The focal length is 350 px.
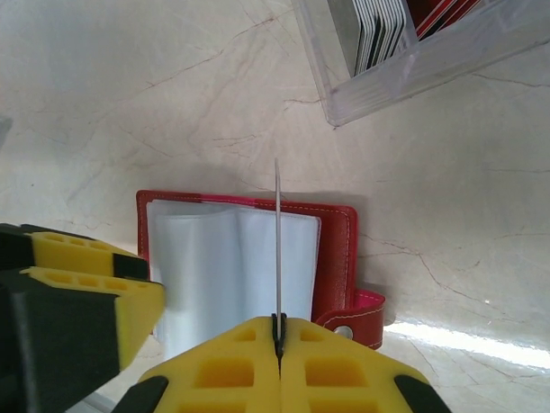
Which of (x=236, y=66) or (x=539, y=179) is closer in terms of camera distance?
(x=539, y=179)

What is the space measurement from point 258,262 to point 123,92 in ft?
0.53

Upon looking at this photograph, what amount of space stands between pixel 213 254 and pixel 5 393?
0.365ft

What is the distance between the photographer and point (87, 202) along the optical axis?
0.29 m

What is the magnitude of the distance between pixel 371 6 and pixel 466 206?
100mm

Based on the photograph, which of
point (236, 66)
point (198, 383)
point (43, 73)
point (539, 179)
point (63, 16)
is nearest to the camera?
point (198, 383)

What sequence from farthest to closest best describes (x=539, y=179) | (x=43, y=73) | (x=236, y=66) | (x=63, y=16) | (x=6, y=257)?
(x=43, y=73)
(x=63, y=16)
(x=236, y=66)
(x=6, y=257)
(x=539, y=179)

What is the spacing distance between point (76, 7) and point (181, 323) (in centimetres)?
25.2

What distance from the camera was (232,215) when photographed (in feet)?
0.69

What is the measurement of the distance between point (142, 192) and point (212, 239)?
7.4 centimetres

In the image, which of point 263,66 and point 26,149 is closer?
point 263,66

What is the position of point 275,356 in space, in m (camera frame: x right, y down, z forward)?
(0.000, 0.030, 0.070)

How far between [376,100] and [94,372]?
17.3 cm

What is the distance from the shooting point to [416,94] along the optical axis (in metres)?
0.16

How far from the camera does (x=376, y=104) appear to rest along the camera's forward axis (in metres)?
0.17

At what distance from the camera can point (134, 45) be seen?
0.24 meters

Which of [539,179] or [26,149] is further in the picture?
[26,149]

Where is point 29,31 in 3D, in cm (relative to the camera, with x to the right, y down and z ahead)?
(-21.6, -15.4, 30.7)

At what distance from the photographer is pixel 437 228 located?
0.16 meters

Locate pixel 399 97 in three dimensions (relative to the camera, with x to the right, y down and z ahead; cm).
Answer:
(5.7, -5.0, 16.1)

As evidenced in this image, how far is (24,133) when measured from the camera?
1.075 ft

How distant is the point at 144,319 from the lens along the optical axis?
0.17m

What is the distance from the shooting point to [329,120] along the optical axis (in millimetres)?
179
